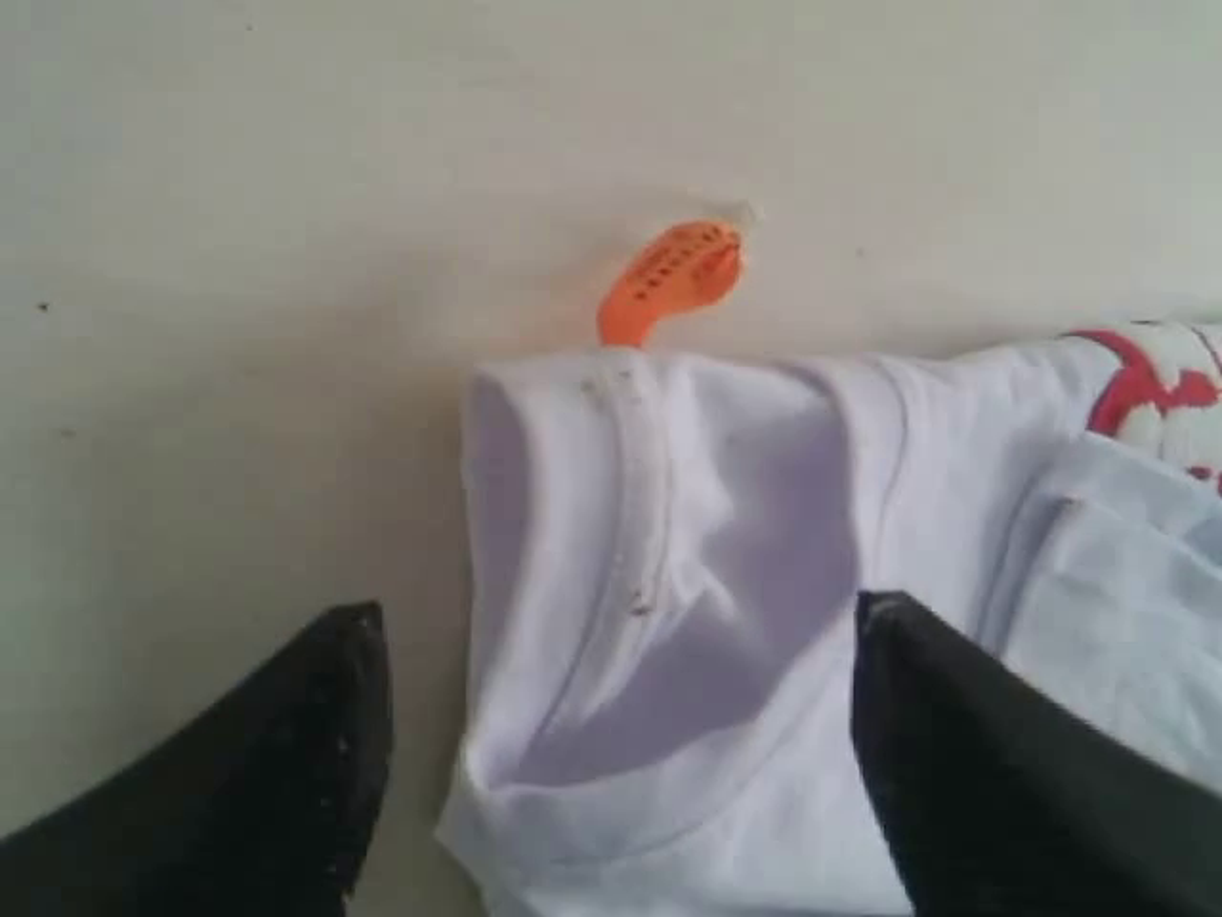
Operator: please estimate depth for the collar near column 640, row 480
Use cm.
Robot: 14.8 cm
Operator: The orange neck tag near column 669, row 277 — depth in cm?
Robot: 18.3 cm
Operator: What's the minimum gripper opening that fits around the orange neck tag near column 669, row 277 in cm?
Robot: 1.6 cm
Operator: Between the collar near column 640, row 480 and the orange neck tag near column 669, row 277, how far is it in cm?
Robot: 5.1 cm
